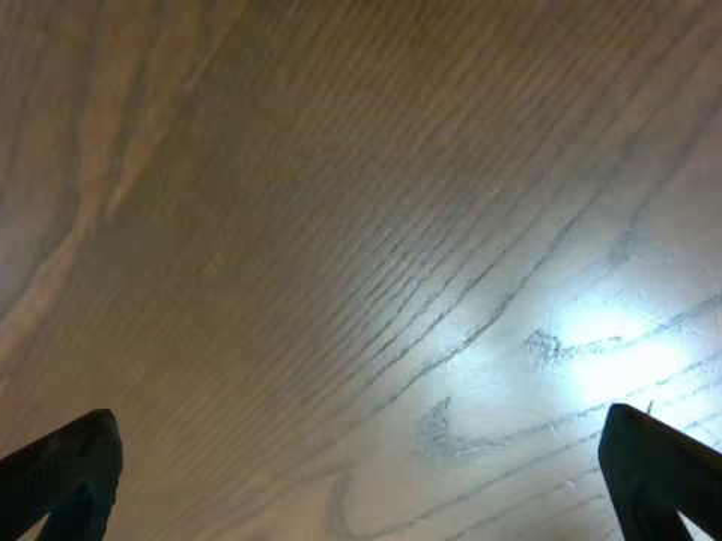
the camera and the spot at pixel <597, 495> less than 500 millimetres apart? Answer: Yes
If I'm looking through this camera, how far away is the spot at pixel <169, 176>, in mm? Answer: 220
camera to the spot at pixel <593, 280> distance pls
(Unit: mm) Answer: 202
Please report the distance between the lens and the spot at pixel <351, 471>. (Unit: mm) Answer: 269
Say which is nearer to the lens: the spot at pixel <30, 179> or the spot at pixel <602, 256>. Answer: spot at pixel <602, 256>
Determine whether the spot at pixel <671, 492> is located at a distance greater than 50 millimetres from the camera. Answer: Yes
